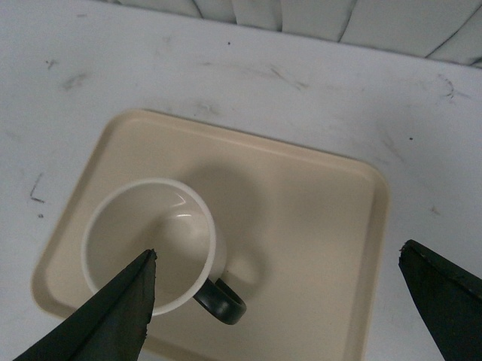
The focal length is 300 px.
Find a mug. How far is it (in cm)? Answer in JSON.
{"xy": [158, 214], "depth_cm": 29.4}
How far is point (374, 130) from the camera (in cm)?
31.6
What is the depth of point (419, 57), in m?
0.342
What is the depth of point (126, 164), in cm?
31.9
